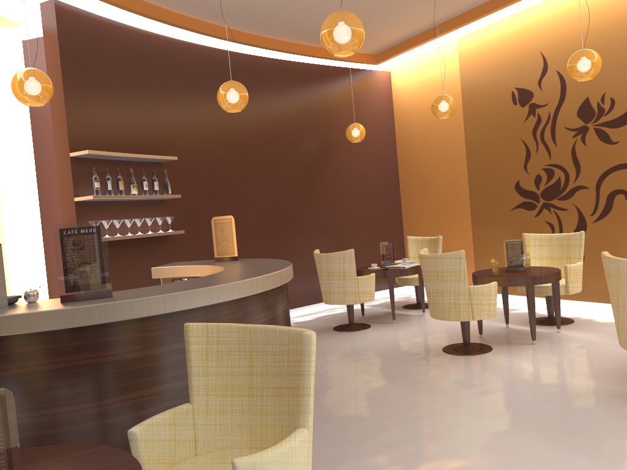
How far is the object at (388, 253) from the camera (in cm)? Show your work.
Endpoints: (386, 241), (388, 265)
True span ≈ 32.3 cm
Apparent span = sqrt((388 - 386)^2 + (265 - 241)^2) = 24 px
Focal length ≈ 540 px
Distance from the camera = focal length * true span / apparent span = 540 * 32.3 / 24 = 726.8 cm
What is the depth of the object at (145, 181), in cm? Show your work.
Endpoints: (143, 169), (145, 195)
True span ≈ 29.2 cm
Apparent span = sqrt((145 - 143)^2 + (195 - 169)^2) = 26 px
Distance from the camera = focal length * true span / apparent span = 540 * 29.2 / 26 = 606.5 cm
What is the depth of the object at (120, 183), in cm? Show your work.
Endpoints: (118, 168), (120, 195)
True span ≈ 28.7 cm
Apparent span = sqrt((120 - 118)^2 + (195 - 168)^2) = 27 px
Distance from the camera = focal length * true span / apparent span = 540 * 28.7 / 27 = 574.0 cm
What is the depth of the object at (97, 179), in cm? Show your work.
Endpoints: (95, 167), (97, 195)
True span ≈ 28.3 cm
Apparent span = sqrt((97 - 95)^2 + (195 - 167)^2) = 28 px
Distance from the camera = focal length * true span / apparent span = 540 * 28.3 / 28 = 545.8 cm
